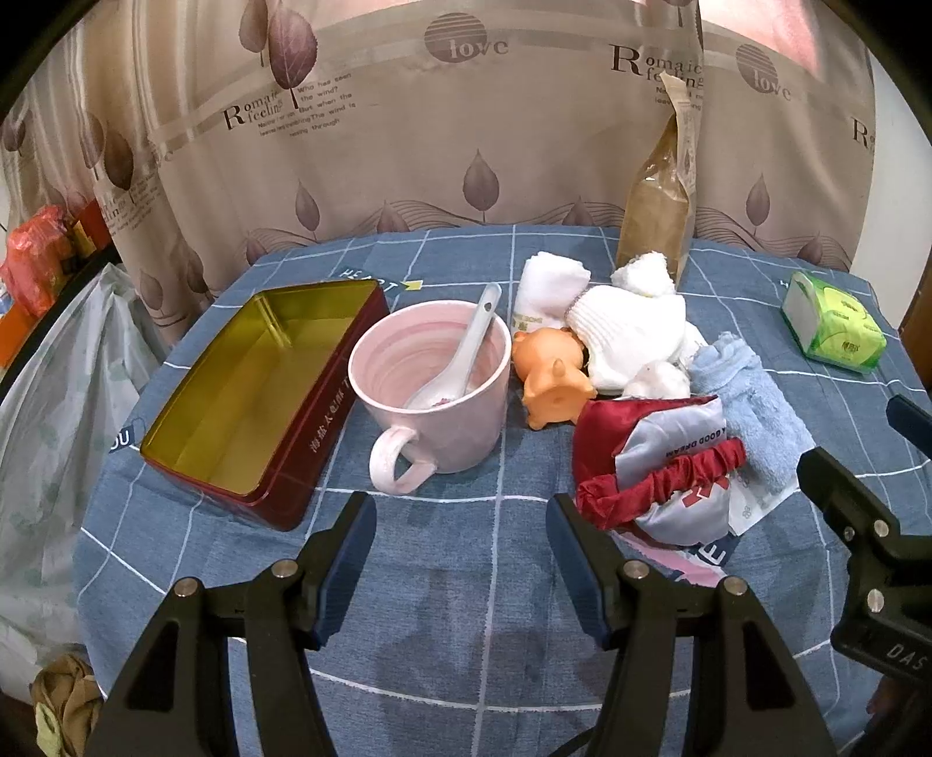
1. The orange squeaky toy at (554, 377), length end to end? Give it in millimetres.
70 mm
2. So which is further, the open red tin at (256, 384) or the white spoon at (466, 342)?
The open red tin
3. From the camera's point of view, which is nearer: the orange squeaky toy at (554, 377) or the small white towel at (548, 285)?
The orange squeaky toy
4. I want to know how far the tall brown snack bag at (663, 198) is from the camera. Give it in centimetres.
26.4 cm
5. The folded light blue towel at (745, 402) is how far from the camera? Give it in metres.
0.185 m
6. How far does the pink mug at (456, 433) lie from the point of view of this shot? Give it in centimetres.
19.6 cm
